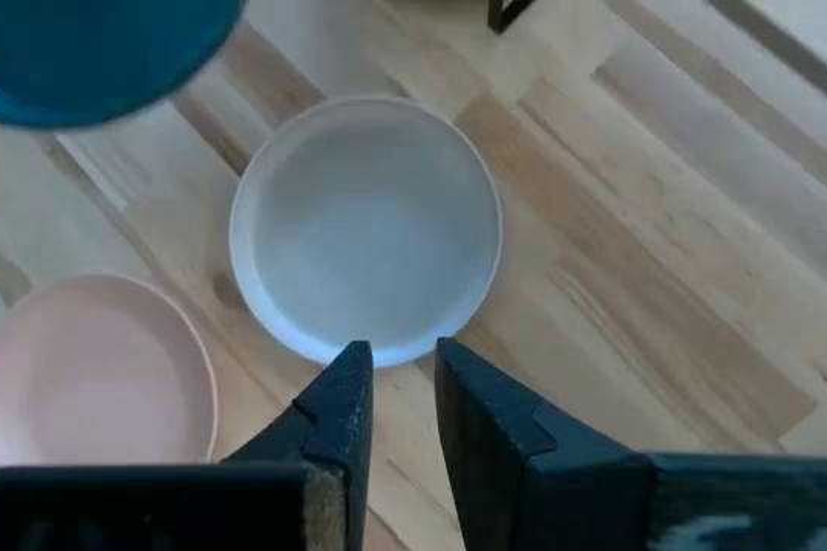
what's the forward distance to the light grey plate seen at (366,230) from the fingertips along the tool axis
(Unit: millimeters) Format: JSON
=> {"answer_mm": 250}
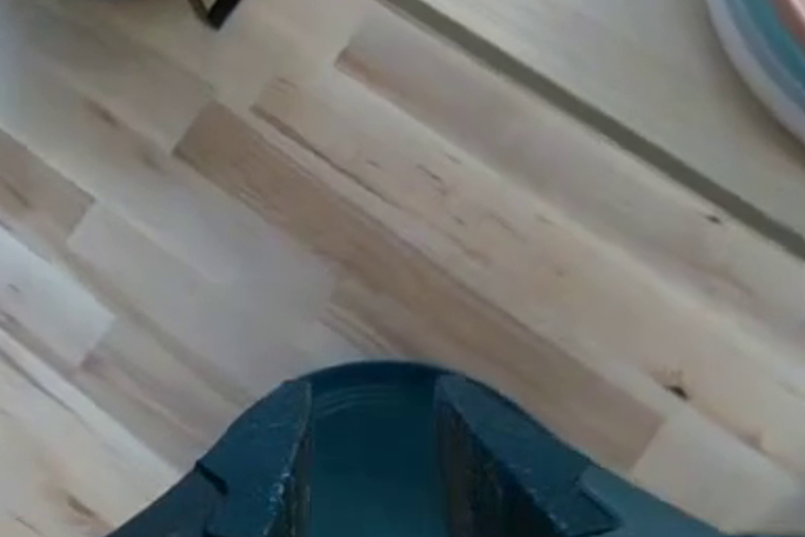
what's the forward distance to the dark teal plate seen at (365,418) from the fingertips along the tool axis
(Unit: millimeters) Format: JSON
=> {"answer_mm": 198}
